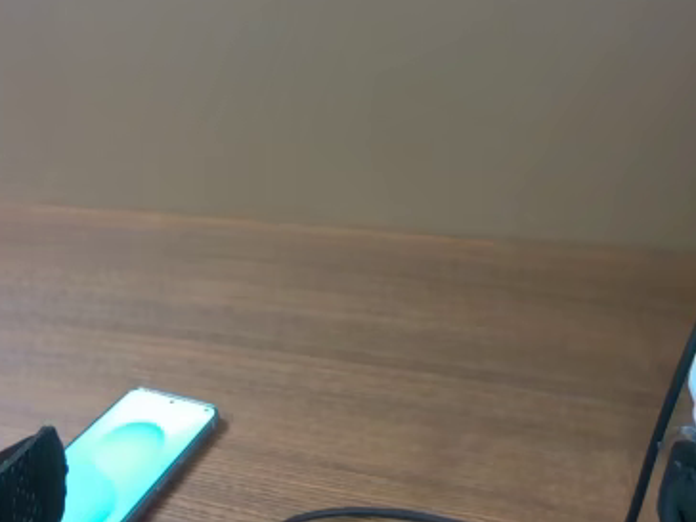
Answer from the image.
**Question:** Estimate depth: pixel (x=241, y=306).
A. 86.9 centimetres
B. 242.7 centimetres
C. 52.0 centimetres
D. 145.2 centimetres
**Answer:** C. 52.0 centimetres

**Question:** Camera-to-pixel (x=507, y=37) range?
A. 54.5 centimetres
B. 92.0 centimetres
**Answer:** A. 54.5 centimetres

**Question:** does pixel (x=226, y=387) exceed 22 centimetres in distance from the camera
A. Yes
B. No
**Answer:** A. Yes

**Question:** Check if pixel (x=306, y=477) is closer to camera than pixel (x=222, y=264).
A. No
B. Yes
**Answer:** B. Yes

**Question:** Estimate the distance that separates pixel (x=630, y=419) and pixel (x=222, y=264).
A. 37.3 centimetres
B. 10.5 centimetres
C. 5.5 centimetres
D. 19.8 centimetres
**Answer:** A. 37.3 centimetres

**Question:** What is the depth value of pixel (x=630, y=419)?
A. 38.3 centimetres
B. 19.1 centimetres
C. 9.5 centimetres
**Answer:** A. 38.3 centimetres

